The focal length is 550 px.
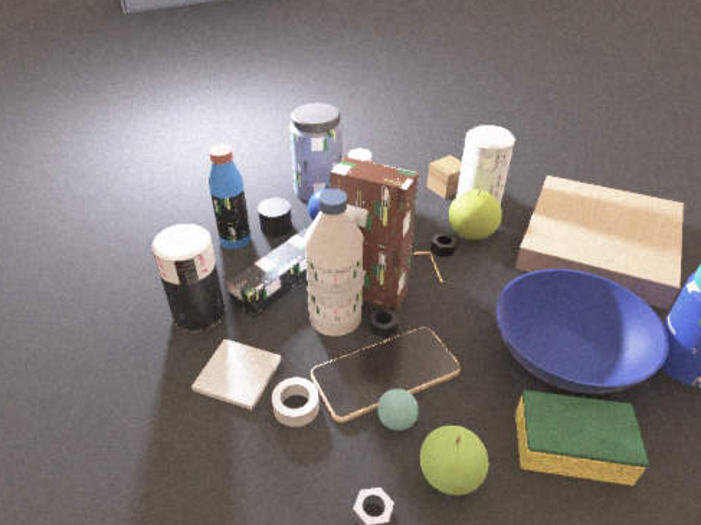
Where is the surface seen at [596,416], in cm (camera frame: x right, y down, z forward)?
(23.4, 14.8, 54.2)

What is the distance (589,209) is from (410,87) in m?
0.562

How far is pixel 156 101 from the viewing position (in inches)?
46.69

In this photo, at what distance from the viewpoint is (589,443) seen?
1.705 ft

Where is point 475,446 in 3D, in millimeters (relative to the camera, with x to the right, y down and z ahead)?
(111, 165, 499)

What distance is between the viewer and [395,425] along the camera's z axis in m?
0.549

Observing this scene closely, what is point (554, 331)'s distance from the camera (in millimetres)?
673

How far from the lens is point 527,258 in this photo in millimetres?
747

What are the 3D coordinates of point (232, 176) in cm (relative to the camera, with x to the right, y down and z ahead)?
(-15.9, -11.5, 72.9)

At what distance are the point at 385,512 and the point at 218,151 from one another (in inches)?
18.79

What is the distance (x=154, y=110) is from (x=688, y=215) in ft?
3.275

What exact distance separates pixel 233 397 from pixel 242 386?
0.056 ft

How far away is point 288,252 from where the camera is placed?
2.401ft

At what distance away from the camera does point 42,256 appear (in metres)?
0.782

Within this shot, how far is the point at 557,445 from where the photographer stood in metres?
0.518

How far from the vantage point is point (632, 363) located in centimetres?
61.6
